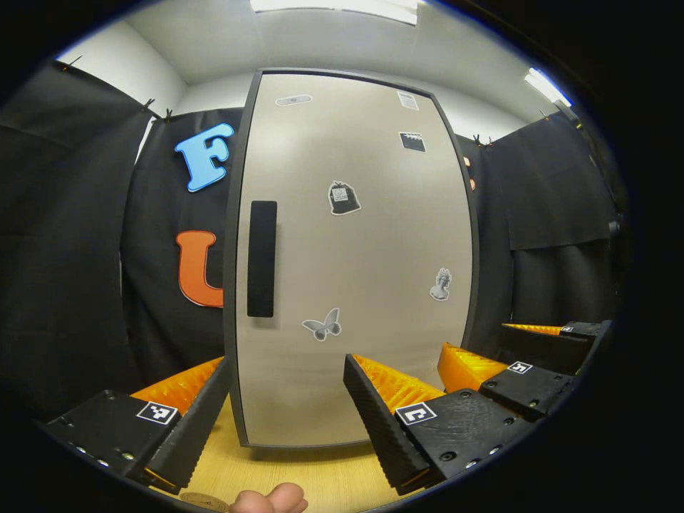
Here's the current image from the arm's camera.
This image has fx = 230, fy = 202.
Let me check the distance from the black vertical handle at pixel (261,258) to the spot at pixel (174,343). Reply in plain English.
As the crow flies, the black vertical handle at pixel (261,258) to the spot at pixel (174,343) is 69.8cm.
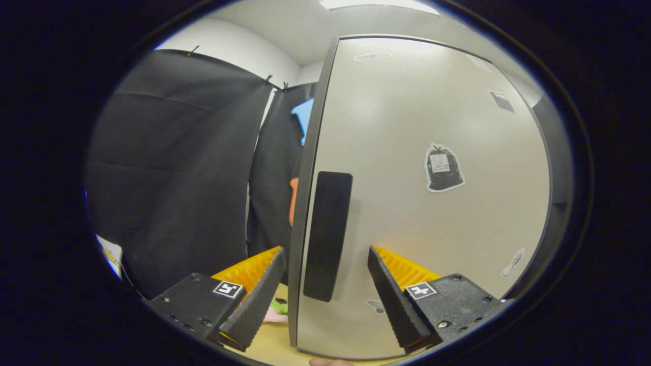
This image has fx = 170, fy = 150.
Let me check the distance from the beige cabinet door at pixel (432,203) to the spot at pixel (398,103). Reply in plain English.
As the crow flies, the beige cabinet door at pixel (432,203) to the spot at pixel (398,103) is 11.8cm.
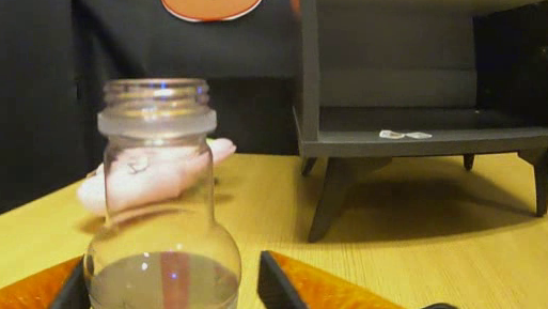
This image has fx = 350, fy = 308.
Let me check the distance from the pink plush toy at pixel (144,175) to the spot at pixel (342,101). Reply in plain English.
As the crow flies, the pink plush toy at pixel (144,175) to the spot at pixel (342,101) is 50.7cm.
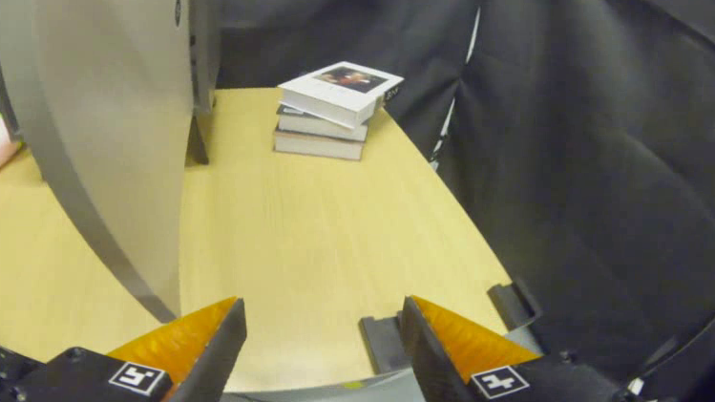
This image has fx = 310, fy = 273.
Let me check the distance from the spot at pixel (541,121) to the spot at pixel (432,244). Reply in plain English.
As the crow flies, the spot at pixel (541,121) to the spot at pixel (432,244) is 62.2cm.
